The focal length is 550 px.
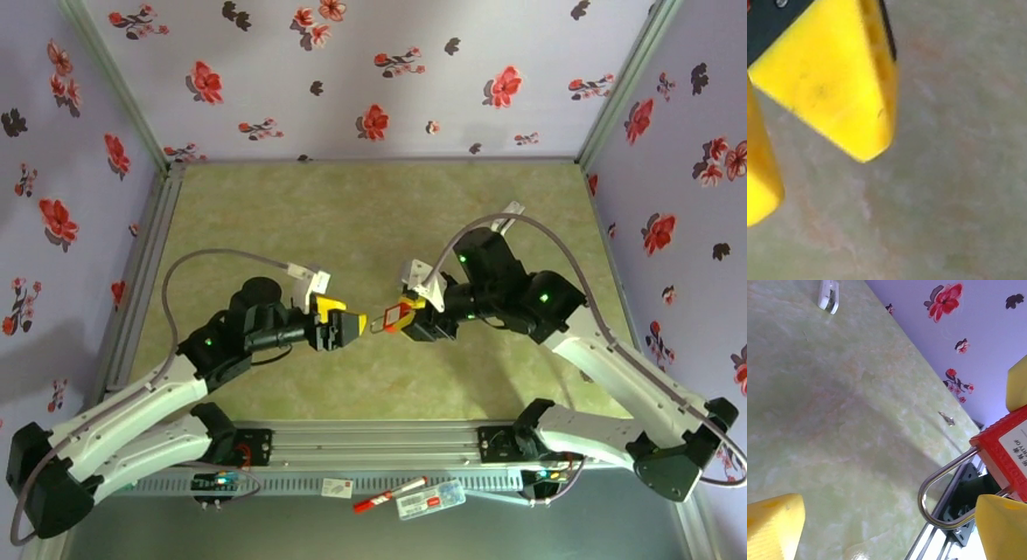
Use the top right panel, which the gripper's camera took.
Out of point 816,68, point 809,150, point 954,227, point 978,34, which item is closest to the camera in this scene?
point 816,68

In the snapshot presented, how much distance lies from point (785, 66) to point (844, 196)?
0.22 meters

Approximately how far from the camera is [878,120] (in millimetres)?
196

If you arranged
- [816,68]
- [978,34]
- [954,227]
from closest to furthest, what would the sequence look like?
[816,68] → [954,227] → [978,34]

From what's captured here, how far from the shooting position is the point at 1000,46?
20.22 inches

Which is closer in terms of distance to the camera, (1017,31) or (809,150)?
(809,150)

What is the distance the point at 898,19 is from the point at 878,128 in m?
0.34

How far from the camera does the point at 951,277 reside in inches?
15.06

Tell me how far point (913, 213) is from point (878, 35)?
0.742 feet

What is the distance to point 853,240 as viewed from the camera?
39.1 cm

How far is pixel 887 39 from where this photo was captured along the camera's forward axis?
0.683 feet

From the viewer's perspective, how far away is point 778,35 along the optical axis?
0.20m

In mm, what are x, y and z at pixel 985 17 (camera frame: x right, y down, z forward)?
(84, -107, 533)

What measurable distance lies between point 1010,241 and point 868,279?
0.345ft

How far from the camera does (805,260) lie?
0.38 m

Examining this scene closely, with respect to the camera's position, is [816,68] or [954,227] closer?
[816,68]

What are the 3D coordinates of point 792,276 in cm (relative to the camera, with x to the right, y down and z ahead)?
(-6.4, 9.4, 36.9)

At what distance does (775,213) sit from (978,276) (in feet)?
0.49

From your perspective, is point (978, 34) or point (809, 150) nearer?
point (809, 150)

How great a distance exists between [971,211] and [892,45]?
8.94 inches

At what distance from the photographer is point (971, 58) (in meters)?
0.50

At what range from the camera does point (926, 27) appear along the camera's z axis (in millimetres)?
520

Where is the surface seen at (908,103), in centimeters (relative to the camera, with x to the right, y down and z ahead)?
(1.6, -2.9, 46.8)
